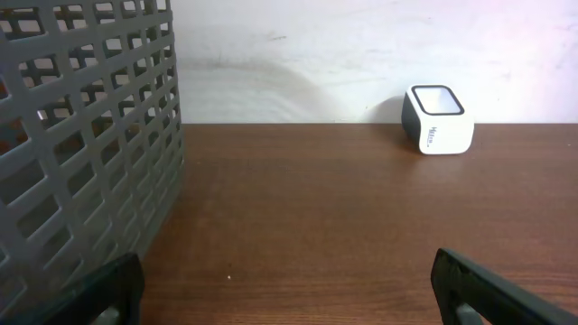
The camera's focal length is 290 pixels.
Of the spot at pixel [265, 289] and the spot at pixel [163, 210], the more remote from the camera is the spot at pixel [163, 210].
In camera coordinates, the spot at pixel [543, 159] has a depth of 0.497 metres.
From the look of it, the spot at pixel [172, 68] is 0.328 metres from the camera.
Seen from the camera, the spot at pixel [230, 107] lies at a depth of 0.630 metres.
The real-world distance between the spot at pixel [358, 55] and the spot at pixel [163, 210] is approximately 0.448 metres.
The segment joining the spot at pixel [350, 49] and the spot at pixel [265, 289] has a length of 0.465 metres.
